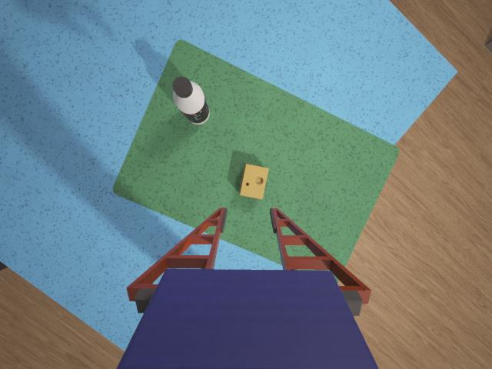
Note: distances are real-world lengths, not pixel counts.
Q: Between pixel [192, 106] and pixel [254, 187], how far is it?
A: 21.1cm
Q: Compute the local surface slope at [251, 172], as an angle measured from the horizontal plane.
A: 0°
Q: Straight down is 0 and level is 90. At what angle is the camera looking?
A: 5°
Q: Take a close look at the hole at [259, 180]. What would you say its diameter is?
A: 1.8cm
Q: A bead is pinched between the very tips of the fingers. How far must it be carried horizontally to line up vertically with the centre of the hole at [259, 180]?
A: 4.9cm
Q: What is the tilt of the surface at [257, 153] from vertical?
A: 90°
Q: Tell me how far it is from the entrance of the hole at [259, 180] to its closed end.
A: 0.8cm
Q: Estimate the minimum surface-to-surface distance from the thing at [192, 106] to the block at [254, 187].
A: 13.6cm
